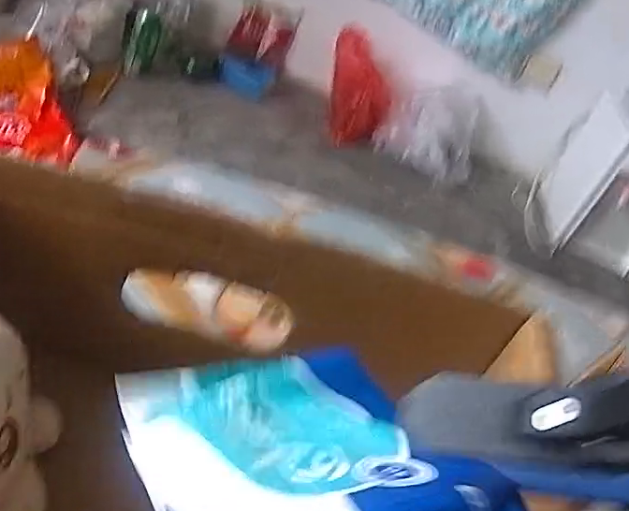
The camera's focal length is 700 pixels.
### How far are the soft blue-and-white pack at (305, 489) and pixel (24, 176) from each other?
roughly 19 centimeters

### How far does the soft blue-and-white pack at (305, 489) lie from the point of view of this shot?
roughly 14 centimeters

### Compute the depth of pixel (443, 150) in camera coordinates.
roughly 161 centimeters

